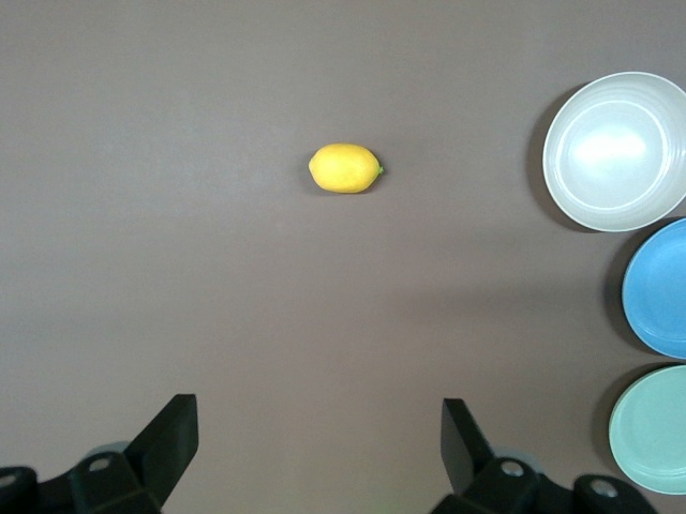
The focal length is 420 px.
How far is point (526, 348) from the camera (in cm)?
59.4
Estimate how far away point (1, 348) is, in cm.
62.8
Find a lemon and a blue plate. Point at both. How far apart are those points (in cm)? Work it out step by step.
Lemon: pixel (341, 166), depth ≈ 50.9 cm
Blue plate: pixel (654, 291), depth ≈ 56.2 cm
Difference across the image ≈ 45.5 cm
Depth difference = 56.2 - 50.9 = 5.3 cm
Straight-line distance = sqrt(difference across the image^2 + depth difference^2) = sqrt(45.5^2 + 5.3^2) = 45.8 cm
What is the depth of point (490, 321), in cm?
59.0
